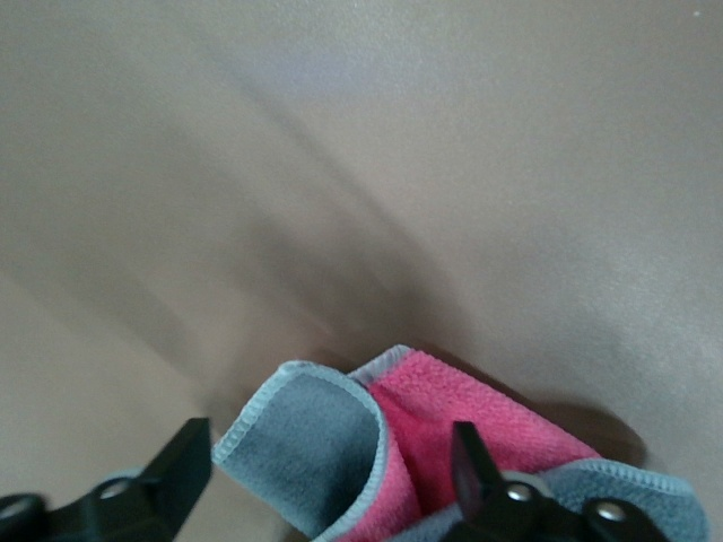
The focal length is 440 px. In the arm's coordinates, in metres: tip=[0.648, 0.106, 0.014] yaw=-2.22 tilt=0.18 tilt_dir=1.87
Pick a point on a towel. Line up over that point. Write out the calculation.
Towel: at (345, 452)
Where the gripper would land: (335, 431)
Error right in the image ≈ 0.003 m
Error up in the image ≈ -0.009 m
Image right, in the arm's axes = (cos(yaw), sin(yaw)) = (cos(-2.22), sin(-2.22)) = (-0.605, -0.797)
Image up, in the arm's axes = (-sin(yaw), cos(yaw)) = (0.797, -0.605)
Move = error right × image right + error up × image up = 0.003 × (-0.605, -0.797) + (-0.009) × (0.797, -0.605) = (-0.009, 0.003) m
New position = tip + move = (0.648, 0.106) + (-0.009, 0.003) = (0.639, 0.109) m
Distance to move = √((-0.009)² + 0.003²) = 0.009 m
Lined up before moving (within 0.02 m)? 0.009 < 0.02, so yes
